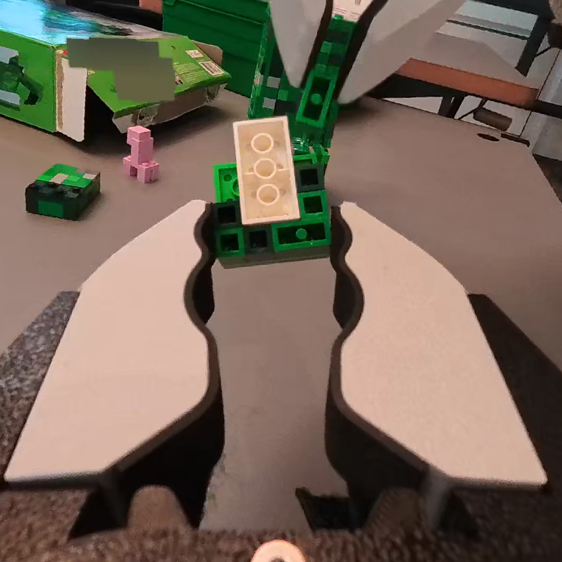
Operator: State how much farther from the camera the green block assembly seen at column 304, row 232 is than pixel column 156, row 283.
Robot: 0.036 m
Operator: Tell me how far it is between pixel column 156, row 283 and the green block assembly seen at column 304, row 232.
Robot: 0.050 m
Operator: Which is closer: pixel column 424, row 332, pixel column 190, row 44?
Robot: pixel column 424, row 332
